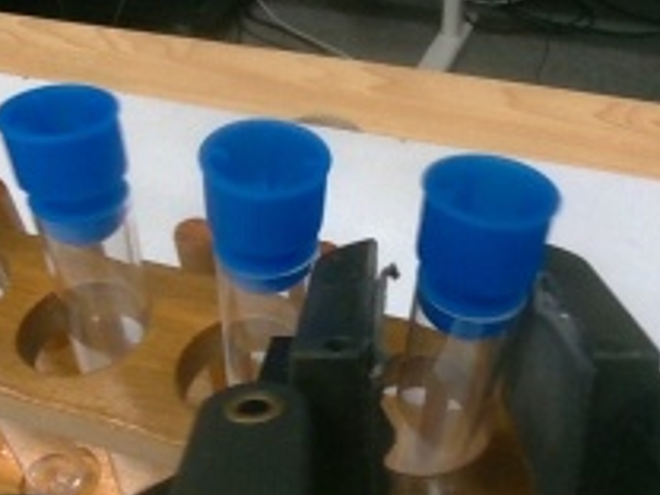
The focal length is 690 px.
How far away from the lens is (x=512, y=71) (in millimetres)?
1586

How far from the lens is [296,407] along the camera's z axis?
0.069 m

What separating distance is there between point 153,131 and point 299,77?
104 mm

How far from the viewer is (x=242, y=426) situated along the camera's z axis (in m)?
0.067

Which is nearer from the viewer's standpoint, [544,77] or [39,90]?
[39,90]

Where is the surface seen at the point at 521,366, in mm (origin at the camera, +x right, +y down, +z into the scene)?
(25, 15, 87)

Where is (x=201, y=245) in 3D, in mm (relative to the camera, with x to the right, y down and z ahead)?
(-28, 0, 156)

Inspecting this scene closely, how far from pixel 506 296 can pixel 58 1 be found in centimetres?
160.7

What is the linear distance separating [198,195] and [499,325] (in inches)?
8.93

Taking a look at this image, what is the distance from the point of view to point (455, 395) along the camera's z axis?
0.079 m

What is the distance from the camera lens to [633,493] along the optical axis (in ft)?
0.237

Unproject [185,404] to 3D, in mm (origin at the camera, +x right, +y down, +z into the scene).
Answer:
(-23, 25, 110)

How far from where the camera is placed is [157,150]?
312mm

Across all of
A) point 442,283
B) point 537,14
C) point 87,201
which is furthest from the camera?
point 537,14

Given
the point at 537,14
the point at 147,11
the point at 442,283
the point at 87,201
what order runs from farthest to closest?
the point at 537,14
the point at 147,11
the point at 87,201
the point at 442,283

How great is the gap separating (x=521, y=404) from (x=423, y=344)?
19 mm

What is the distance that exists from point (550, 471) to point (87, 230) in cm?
7.3

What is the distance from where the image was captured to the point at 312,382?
0.239 ft

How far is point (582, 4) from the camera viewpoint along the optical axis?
5.980ft

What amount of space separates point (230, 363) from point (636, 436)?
6.4 cm

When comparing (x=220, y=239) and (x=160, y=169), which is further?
(x=160, y=169)

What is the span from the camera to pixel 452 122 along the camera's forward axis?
1.161 feet

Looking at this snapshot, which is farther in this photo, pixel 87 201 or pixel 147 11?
pixel 147 11
